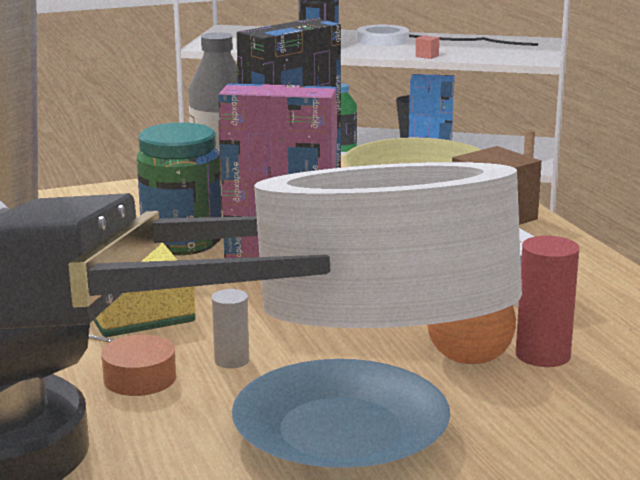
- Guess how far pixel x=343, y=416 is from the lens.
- 0.804 m
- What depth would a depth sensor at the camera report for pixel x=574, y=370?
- 0.872 m
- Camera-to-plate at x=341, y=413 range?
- 0.808 m
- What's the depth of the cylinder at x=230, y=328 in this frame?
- 0.866 m
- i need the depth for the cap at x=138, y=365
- 0.834 m
